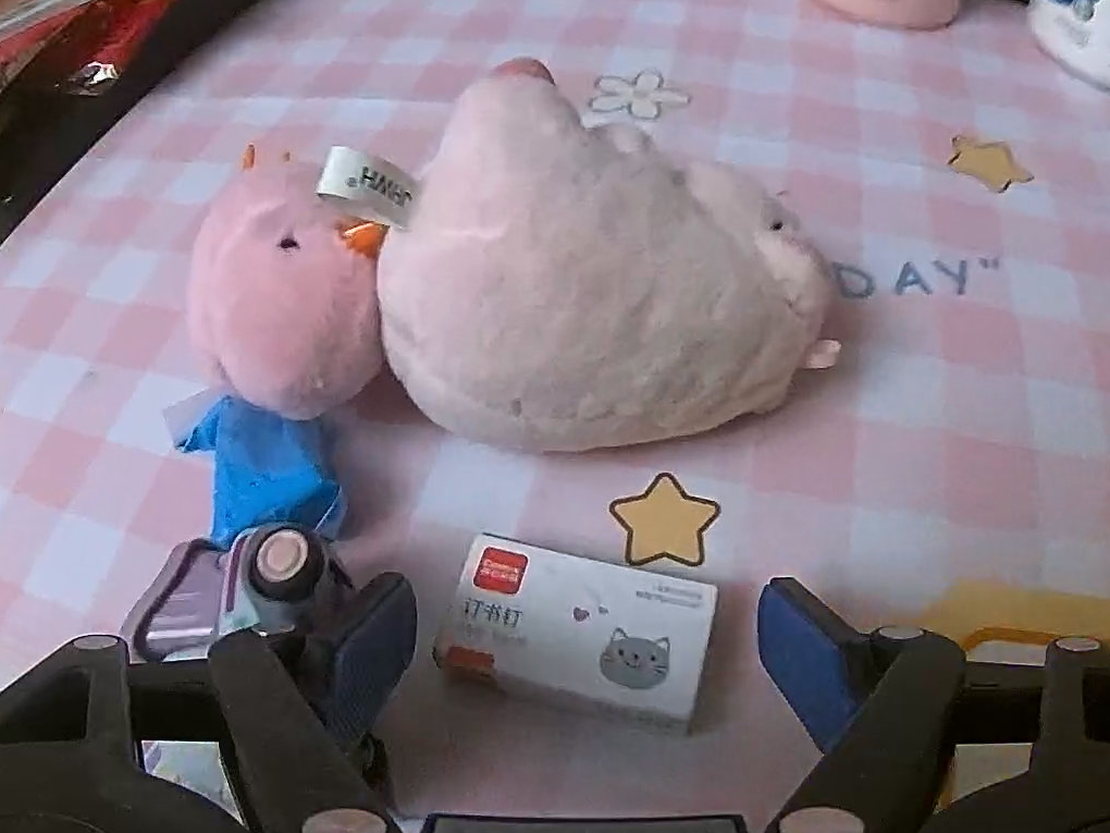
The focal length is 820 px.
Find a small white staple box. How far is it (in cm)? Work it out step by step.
Pixel: (578, 634)
Endpoints: (456, 602), (707, 661)
Size in pixels = √((707 − 456)² + (661 − 602)²) = 258 px
Physical size ≈ 5.4 cm
Depth = focal length × physical size ÷ size in pixels = 820 × 5.4 ÷ 258 = 17.2 cm
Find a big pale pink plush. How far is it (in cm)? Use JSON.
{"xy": [601, 297], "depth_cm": 15.8}
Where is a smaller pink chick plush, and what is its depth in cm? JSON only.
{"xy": [283, 297], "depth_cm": 17.3}
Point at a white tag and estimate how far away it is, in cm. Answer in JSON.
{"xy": [365, 174], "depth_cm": 15.1}
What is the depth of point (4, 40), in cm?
28.8
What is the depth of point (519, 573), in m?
0.17
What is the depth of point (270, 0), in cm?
40.4
